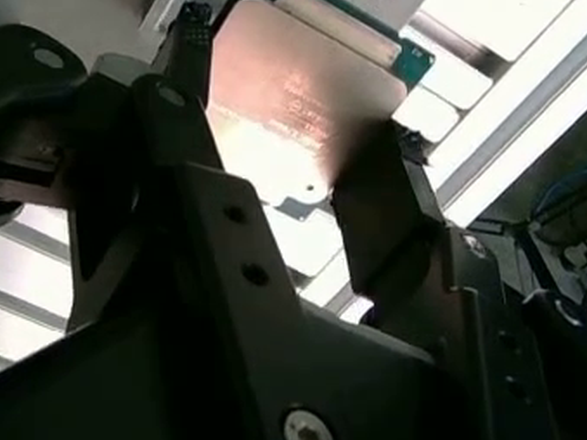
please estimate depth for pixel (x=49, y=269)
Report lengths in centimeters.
about 28.9 centimeters
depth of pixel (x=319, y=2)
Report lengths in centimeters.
about 13.2 centimeters
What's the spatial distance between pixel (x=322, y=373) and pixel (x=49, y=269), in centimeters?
about 24.2 centimeters
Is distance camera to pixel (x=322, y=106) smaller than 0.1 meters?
no
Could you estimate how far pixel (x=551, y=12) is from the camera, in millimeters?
about 230 millimeters
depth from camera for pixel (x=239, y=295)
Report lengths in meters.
about 0.075 meters
